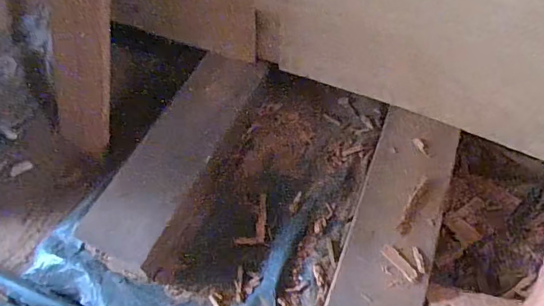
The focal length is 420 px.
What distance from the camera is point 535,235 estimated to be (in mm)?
655

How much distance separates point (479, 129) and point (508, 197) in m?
0.126

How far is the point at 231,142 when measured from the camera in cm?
72.3

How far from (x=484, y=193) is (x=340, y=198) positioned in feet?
0.780

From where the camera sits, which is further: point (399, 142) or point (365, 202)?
point (399, 142)

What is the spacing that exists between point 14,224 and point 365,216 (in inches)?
22.18

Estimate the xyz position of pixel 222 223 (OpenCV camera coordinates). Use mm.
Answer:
(-76, 108, 645)

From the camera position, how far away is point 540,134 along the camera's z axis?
62.2 centimetres

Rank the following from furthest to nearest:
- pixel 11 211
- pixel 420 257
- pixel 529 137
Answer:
1. pixel 11 211
2. pixel 529 137
3. pixel 420 257

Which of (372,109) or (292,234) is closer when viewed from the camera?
(292,234)

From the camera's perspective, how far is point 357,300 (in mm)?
536

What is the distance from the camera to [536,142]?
63.0cm

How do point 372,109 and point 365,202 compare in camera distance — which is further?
point 372,109

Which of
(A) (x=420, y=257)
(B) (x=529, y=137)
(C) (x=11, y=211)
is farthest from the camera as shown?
(C) (x=11, y=211)

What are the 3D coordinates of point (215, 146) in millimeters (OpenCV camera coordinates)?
(-95, -11, 711)

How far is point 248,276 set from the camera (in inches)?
24.31

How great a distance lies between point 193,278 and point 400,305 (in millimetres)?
287

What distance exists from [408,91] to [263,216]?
1.004ft

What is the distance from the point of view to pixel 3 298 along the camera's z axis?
1.976ft

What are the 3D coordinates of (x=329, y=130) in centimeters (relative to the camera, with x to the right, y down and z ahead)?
(10.2, -4.0, 75.0)

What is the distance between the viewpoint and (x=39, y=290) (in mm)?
598

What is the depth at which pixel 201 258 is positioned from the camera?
62.3 cm

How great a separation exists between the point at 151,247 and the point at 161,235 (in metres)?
0.022
